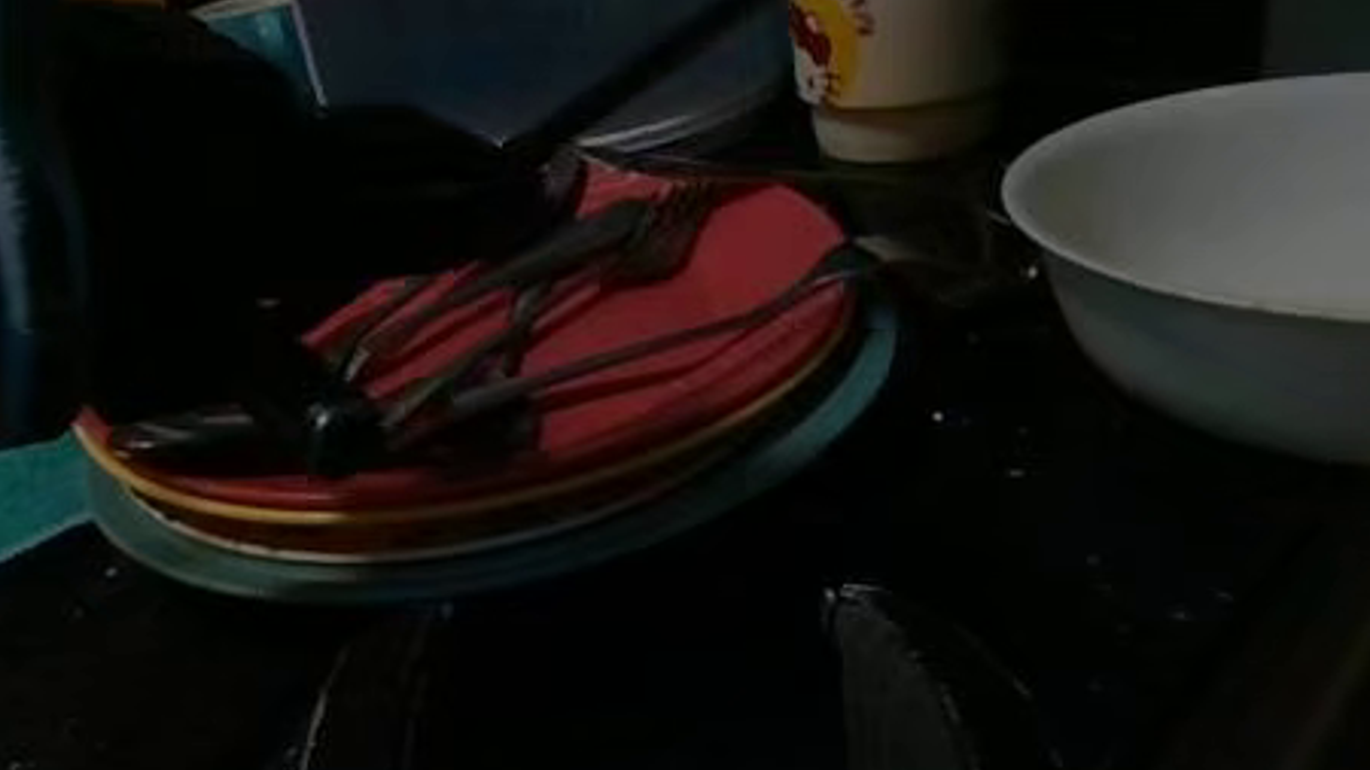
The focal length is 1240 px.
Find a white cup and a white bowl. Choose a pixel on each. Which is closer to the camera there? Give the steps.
White cup: pixel (899, 16), depth ≈ 44.7 cm
White bowl: pixel (1286, 260), depth ≈ 31.4 cm
Compare the depths: 31.4 < 44.7
Closer to the camera: white bowl
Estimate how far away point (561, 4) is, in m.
0.497
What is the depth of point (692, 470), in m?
0.261
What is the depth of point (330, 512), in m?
0.252
